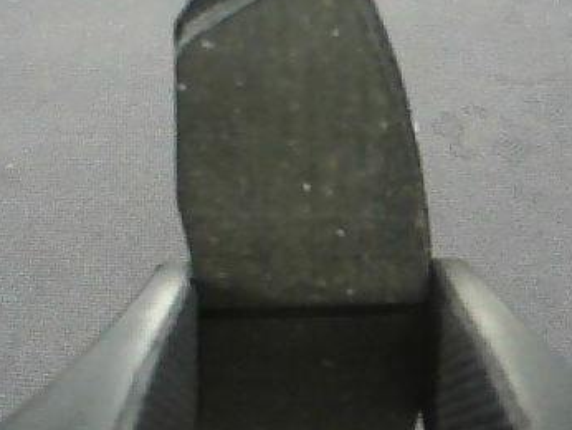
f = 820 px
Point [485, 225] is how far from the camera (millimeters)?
427 mm.
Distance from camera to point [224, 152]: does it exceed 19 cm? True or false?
False.
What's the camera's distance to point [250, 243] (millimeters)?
115 mm.
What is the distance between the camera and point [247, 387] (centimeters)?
12.2 cm.
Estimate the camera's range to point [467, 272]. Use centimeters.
11.8 cm.
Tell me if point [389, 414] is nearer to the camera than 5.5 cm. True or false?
False.
